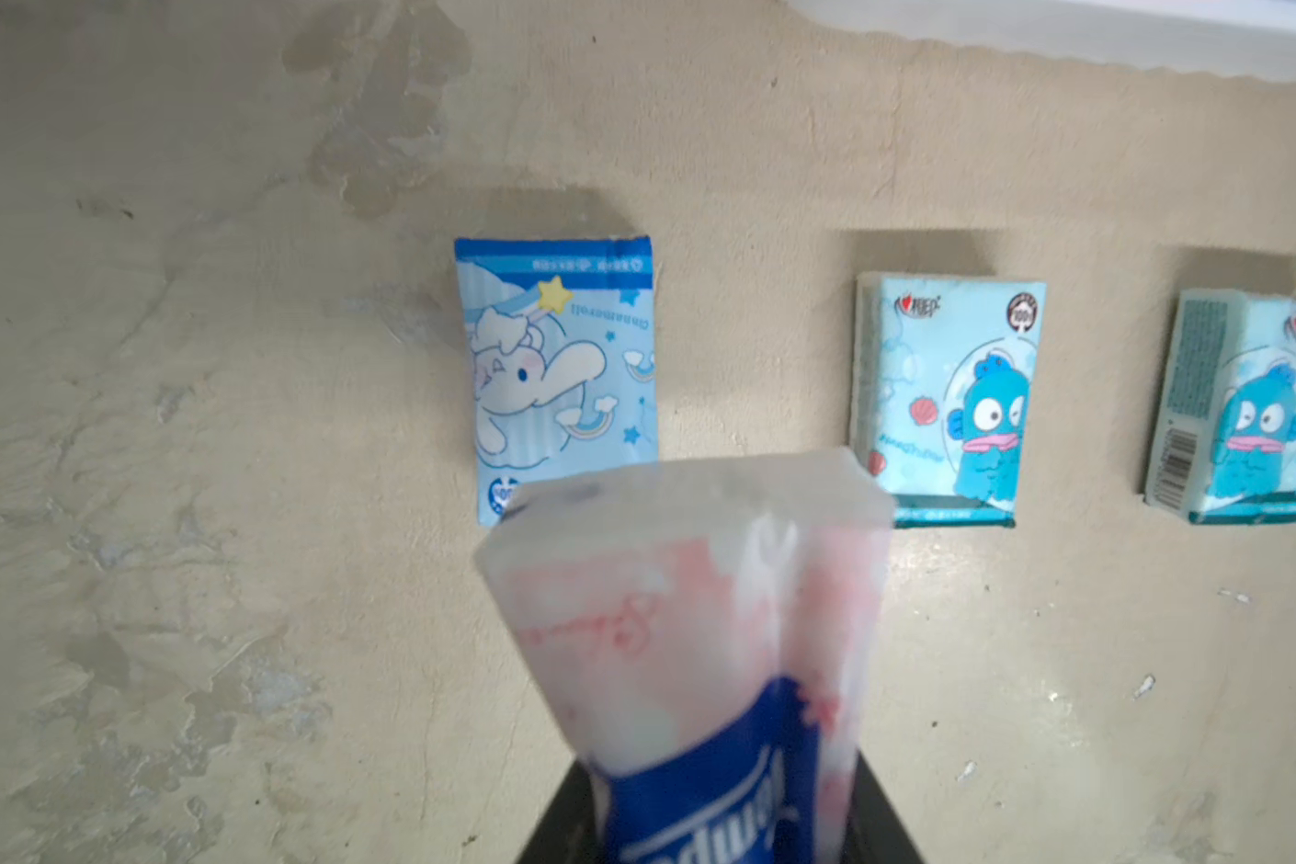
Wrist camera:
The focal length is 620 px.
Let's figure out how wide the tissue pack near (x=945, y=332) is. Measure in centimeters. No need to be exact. 5
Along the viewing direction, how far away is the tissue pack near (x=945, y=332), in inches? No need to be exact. 7
